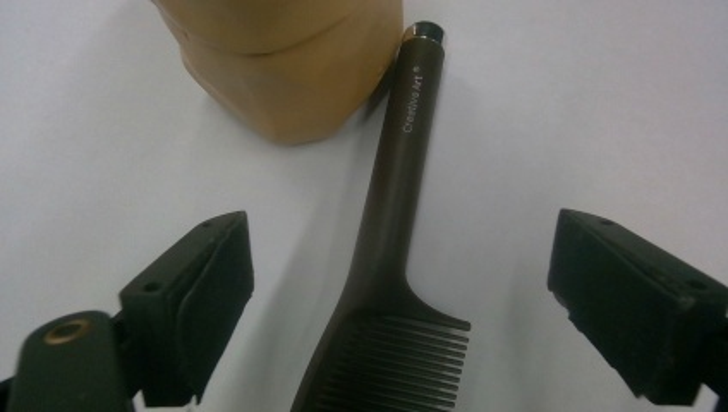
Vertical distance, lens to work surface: 139 mm
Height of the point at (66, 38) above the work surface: 0 mm
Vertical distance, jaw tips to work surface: 30 mm
